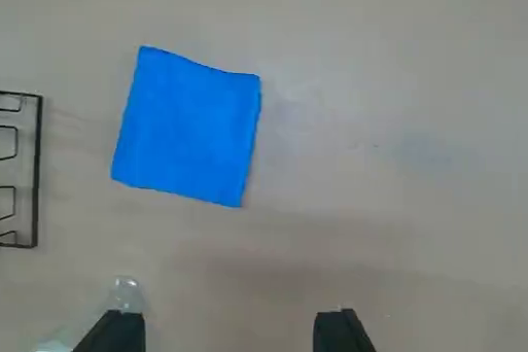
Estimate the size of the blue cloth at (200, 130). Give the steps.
Physical span ≈ 18.4 cm
Endpoints: (123, 113), (253, 142)
Span in the image = √((253 − 123)² + (142 − 113)²) = 133 px
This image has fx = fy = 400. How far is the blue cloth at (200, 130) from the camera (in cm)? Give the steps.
Depth = focal length × physical span ÷ span in the image = 400 × 18.4 ÷ 133 = 55.3 cm
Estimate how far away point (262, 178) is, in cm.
57.8
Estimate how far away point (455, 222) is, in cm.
57.6
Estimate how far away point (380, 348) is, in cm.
60.3
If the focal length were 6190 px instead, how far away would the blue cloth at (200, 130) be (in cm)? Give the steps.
Depth = focal length × physical span ÷ span in the image = 6190 × 18.4 ÷ 133 = 856.4 cm
